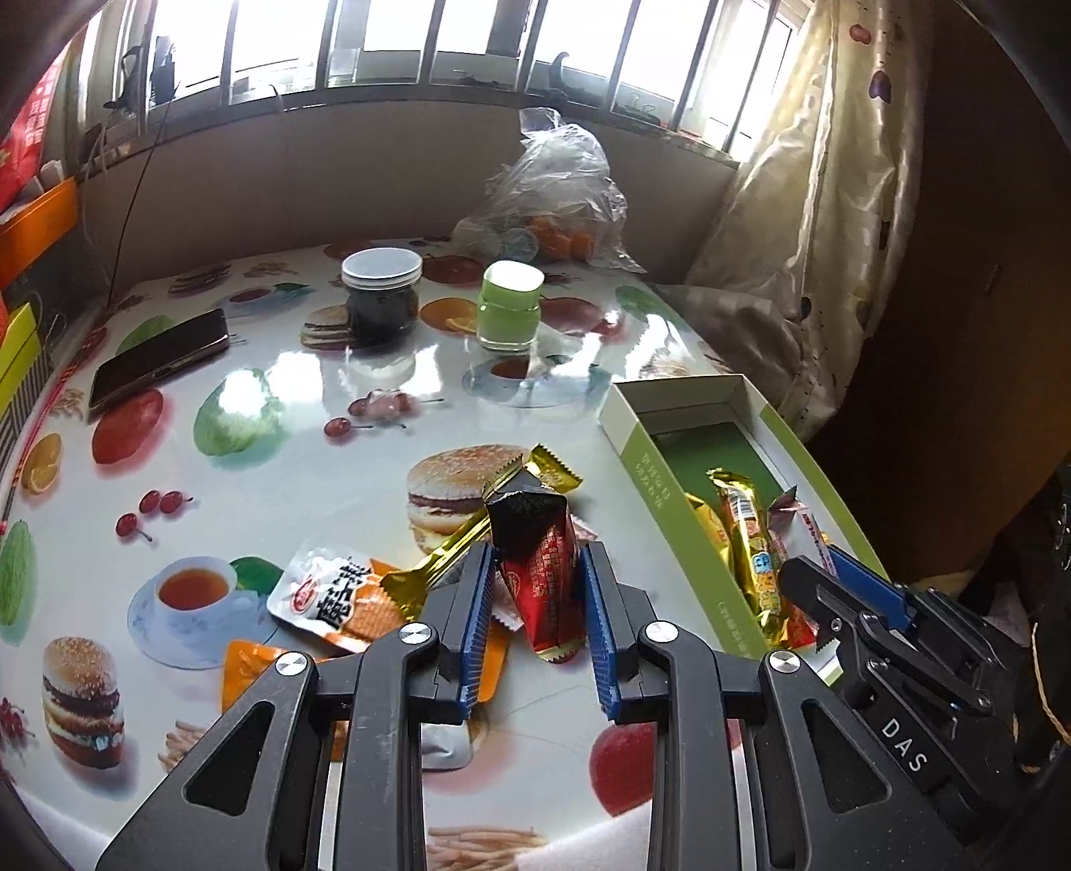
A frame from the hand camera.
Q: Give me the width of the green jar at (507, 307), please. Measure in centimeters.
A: 5.0 cm
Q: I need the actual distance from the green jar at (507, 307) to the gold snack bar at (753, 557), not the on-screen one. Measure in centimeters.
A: 25.5 cm
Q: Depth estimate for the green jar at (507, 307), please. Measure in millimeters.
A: 314 mm
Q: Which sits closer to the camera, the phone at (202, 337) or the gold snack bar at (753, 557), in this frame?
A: The gold snack bar
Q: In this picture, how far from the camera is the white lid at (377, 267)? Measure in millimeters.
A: 296 mm
